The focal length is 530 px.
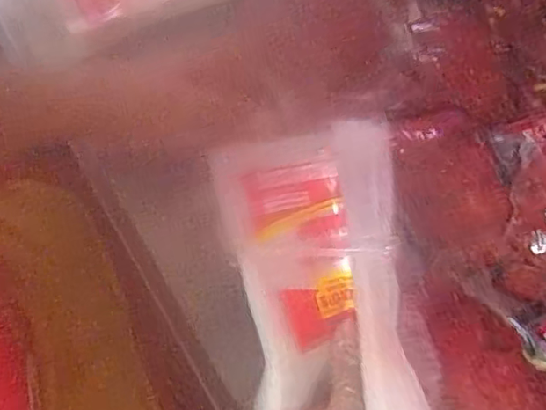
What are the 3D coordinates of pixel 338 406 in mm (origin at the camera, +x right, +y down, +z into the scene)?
(33, 117, 356)

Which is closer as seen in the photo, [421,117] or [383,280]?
[383,280]

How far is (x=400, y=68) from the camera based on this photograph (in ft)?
1.652

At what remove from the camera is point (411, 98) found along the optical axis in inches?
19.61

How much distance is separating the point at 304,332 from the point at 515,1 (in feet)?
1.179

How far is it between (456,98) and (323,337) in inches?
10.19

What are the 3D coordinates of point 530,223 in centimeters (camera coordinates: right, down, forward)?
(19.1, 0.8, 46.6)

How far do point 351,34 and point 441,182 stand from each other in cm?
15.4

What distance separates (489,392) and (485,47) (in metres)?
0.290

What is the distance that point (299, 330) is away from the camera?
13.97 inches

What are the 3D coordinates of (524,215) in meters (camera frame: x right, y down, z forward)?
(0.187, 0.003, 0.465)

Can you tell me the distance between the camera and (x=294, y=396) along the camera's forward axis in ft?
1.148

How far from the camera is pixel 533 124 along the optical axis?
0.487m

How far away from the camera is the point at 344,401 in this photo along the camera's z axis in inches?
14.07

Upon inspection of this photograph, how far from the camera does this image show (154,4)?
463 millimetres

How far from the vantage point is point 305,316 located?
14.11 inches

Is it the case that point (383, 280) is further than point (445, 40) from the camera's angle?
No

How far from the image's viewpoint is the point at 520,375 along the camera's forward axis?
447 mm
